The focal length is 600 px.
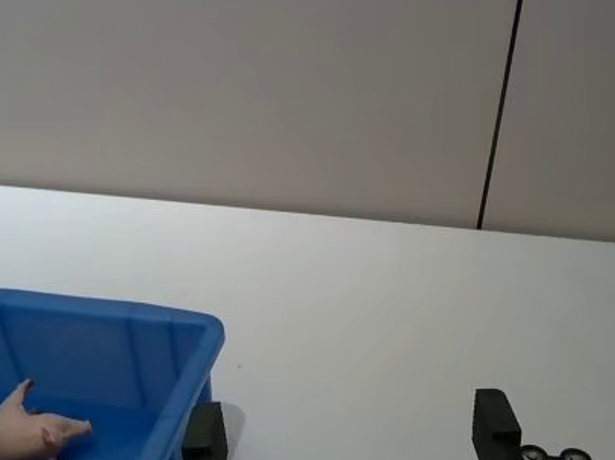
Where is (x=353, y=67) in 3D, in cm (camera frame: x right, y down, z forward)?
(3.9, -13.5, 50.1)

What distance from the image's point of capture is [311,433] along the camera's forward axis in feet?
1.107

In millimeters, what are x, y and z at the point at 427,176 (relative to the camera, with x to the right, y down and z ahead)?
(108, -48, 534)

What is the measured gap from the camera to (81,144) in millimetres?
583

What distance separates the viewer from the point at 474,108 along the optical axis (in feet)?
1.628

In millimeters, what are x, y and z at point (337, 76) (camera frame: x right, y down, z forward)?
(25, -129, 507)

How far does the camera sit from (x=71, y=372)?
0.342 metres

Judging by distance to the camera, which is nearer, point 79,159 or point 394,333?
point 394,333

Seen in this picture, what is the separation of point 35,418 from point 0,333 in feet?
0.191

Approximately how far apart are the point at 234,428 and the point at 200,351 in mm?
74

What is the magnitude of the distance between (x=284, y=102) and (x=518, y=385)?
0.998 feet

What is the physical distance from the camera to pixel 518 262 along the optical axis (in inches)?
19.51

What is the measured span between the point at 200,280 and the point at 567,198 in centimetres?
32.3

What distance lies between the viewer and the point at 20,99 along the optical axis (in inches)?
22.36

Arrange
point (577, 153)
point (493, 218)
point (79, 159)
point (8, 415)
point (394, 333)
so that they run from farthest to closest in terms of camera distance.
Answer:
point (79, 159) > point (493, 218) > point (577, 153) > point (394, 333) > point (8, 415)

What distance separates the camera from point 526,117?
19.34 inches

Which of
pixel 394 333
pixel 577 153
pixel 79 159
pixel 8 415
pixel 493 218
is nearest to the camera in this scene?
pixel 8 415

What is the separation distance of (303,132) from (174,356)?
0.895 feet

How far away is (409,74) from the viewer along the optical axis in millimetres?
494

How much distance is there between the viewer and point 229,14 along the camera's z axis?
49.9 cm

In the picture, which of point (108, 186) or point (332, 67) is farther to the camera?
point (108, 186)

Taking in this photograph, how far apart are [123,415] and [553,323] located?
30.0 cm
